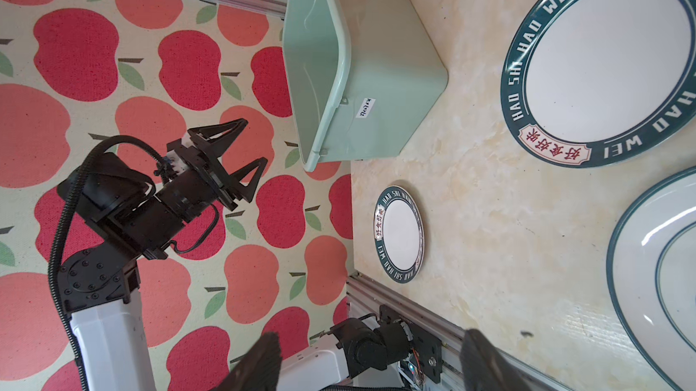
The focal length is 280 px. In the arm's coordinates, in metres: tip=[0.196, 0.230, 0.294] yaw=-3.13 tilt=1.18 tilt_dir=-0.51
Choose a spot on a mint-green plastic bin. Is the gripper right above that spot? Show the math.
Mint-green plastic bin: at (366, 71)
Where the gripper would land: (687, 255)
Gap right in the picture: about -0.246 m
Gap up in the picture: about 0.194 m
Picture right, in the arm's axes = (cos(yaw), sin(yaw)) = (cos(-3.13), sin(-3.13)) = (-1.000, -0.012)
Picture up, in the arm's axes = (-sin(yaw), cos(yaw)) = (0.012, -1.000)
Move = gap right * picture right + gap up * picture up = -0.246 * (-1.000, -0.012) + 0.194 * (0.012, -1.000) = (0.248, -0.191) m
Target = tip + move = (0.196, 0.230) + (0.248, -0.191) = (0.444, 0.039) m
Distance to move = sqrt(0.248^2 + (-0.191)^2) = 0.313 m
Lined up (within 0.02 m)? 0.313 >= 0.02, so no
